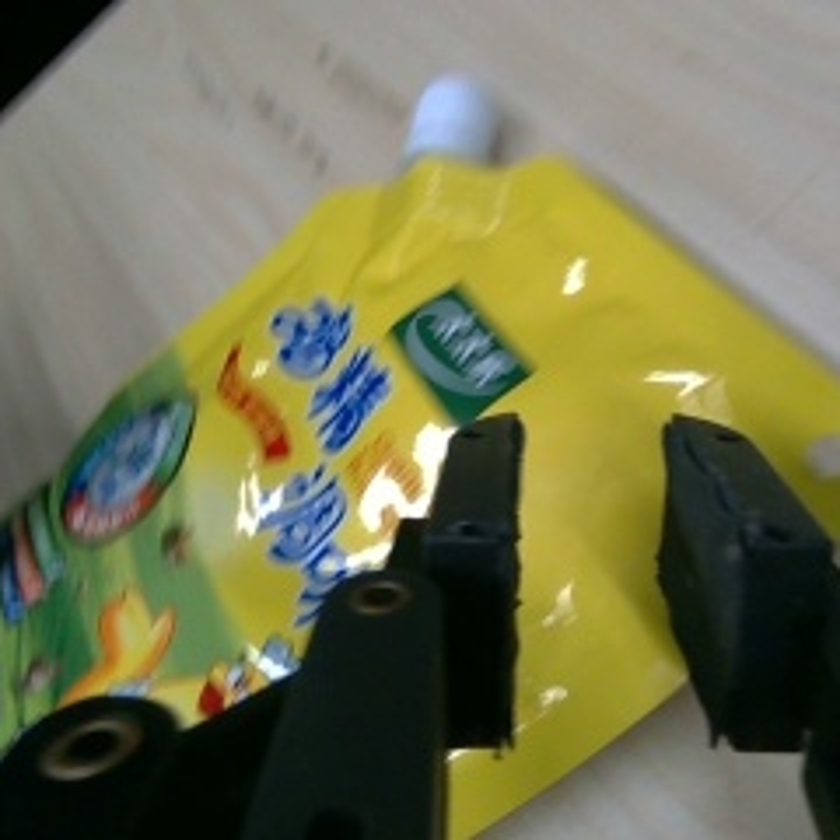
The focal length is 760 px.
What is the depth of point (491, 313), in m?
0.16
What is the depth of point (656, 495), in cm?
13.3
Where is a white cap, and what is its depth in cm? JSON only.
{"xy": [453, 124], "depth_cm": 18.8}
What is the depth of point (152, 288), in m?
0.23
